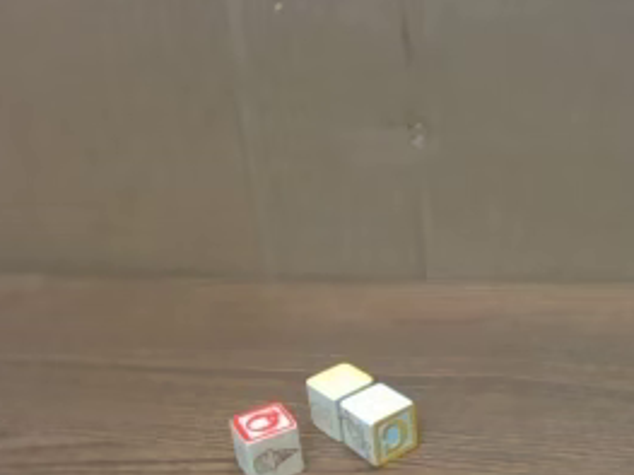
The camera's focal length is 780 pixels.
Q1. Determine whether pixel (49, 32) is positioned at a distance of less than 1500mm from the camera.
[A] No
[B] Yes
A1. [B]

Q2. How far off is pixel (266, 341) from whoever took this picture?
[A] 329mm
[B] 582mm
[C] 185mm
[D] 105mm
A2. [B]

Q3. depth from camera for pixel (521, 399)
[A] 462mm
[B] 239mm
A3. [A]

